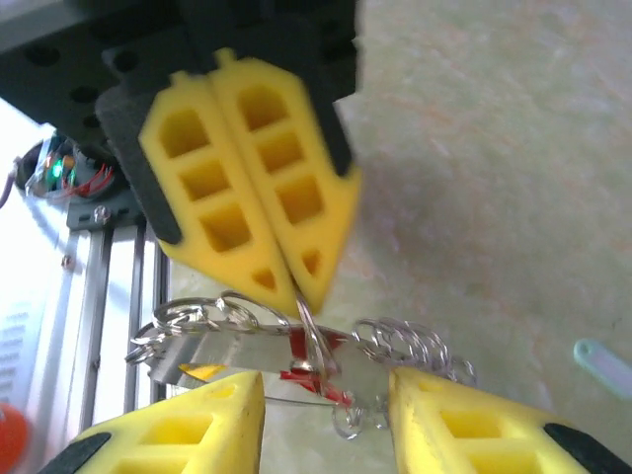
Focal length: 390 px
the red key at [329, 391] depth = 11 cm
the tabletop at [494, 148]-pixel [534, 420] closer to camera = Pixel [534, 420]
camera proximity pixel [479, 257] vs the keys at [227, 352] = The keys at [227, 352]
